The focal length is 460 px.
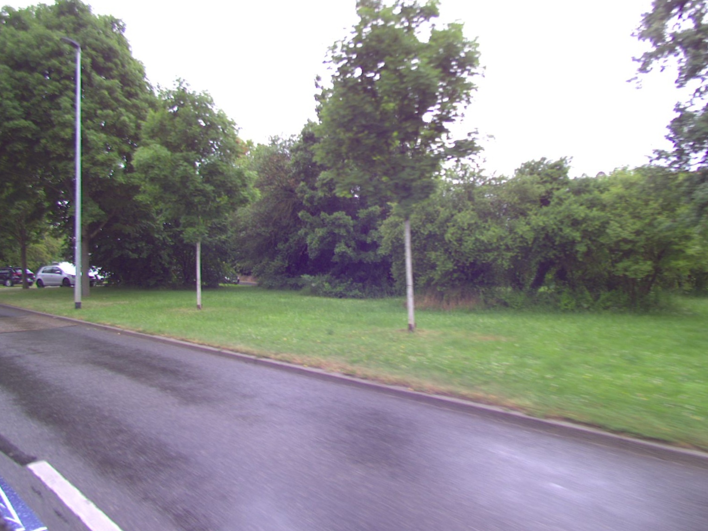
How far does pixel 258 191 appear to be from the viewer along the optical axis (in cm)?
1434

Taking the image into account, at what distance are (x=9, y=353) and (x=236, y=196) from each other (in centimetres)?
720

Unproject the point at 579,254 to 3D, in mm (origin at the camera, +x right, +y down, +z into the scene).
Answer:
(7340, -355, 14885)

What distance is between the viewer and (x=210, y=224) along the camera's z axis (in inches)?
577

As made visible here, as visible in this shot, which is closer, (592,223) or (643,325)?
(643,325)

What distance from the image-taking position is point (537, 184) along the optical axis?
17.0 meters

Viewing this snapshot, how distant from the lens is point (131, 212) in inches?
879

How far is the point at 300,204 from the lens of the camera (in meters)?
25.7

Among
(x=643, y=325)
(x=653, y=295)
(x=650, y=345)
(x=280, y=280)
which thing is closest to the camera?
(x=650, y=345)

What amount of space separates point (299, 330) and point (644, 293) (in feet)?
40.6

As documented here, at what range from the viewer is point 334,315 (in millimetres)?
14237

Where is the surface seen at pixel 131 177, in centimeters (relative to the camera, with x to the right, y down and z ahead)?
(-885, -341, 1864)

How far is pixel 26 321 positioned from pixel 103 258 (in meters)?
12.2

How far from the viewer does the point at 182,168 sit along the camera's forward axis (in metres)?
13.2

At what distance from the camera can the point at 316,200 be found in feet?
73.8

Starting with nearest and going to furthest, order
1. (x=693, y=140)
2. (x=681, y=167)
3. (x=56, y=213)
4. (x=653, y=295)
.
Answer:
(x=693, y=140) → (x=681, y=167) → (x=653, y=295) → (x=56, y=213)

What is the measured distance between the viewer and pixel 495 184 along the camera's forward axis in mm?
17165

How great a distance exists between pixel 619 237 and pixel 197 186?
12.8m

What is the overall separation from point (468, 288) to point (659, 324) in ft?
21.2

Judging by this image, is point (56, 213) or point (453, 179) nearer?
point (453, 179)

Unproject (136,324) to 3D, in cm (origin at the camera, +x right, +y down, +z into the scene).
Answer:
(-523, 138, 1132)

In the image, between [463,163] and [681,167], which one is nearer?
[463,163]

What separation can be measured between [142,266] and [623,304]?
24099 mm
